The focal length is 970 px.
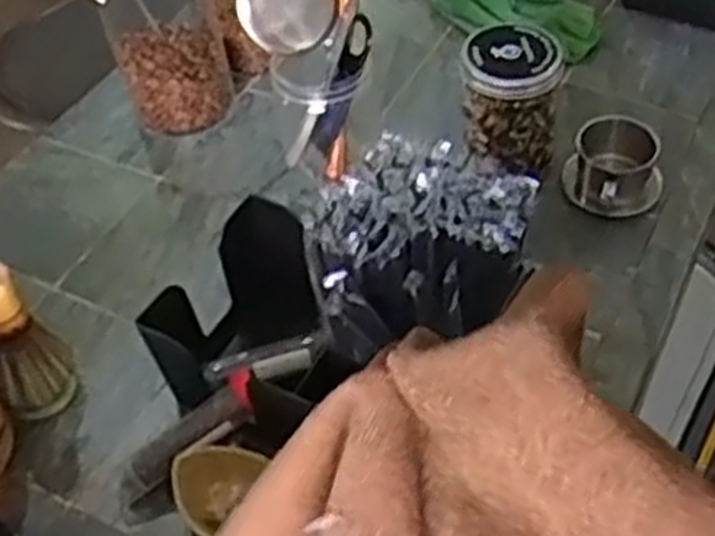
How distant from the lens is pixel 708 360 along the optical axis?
118.9cm

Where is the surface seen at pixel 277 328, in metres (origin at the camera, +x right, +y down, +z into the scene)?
(-0.064, 0.048, 0.828)

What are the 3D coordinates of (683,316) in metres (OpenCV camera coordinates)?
(0.404, 0.060, 1.175)

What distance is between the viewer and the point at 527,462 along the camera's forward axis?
338 millimetres

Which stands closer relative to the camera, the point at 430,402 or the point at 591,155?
the point at 430,402

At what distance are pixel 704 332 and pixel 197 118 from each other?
663 millimetres

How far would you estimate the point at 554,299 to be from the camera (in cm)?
38.0

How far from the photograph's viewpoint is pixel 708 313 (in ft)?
3.90

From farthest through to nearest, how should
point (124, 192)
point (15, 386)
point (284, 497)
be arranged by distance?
point (124, 192) > point (15, 386) > point (284, 497)

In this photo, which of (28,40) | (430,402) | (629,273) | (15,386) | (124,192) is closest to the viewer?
(430,402)

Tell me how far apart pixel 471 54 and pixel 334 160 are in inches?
6.41

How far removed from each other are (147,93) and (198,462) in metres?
0.41

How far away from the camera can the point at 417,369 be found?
0.35 m

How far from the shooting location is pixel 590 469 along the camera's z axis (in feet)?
1.08

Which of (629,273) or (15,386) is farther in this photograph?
(629,273)

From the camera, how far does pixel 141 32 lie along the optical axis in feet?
3.27

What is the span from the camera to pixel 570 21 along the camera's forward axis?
1.05 meters

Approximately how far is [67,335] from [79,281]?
5.8 cm

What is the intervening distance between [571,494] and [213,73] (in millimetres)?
748

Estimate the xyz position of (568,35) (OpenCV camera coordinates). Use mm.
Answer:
(234, -258, 1043)

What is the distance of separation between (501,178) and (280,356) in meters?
0.25

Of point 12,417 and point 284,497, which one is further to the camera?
point 12,417

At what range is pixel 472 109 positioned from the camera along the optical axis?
87.0cm
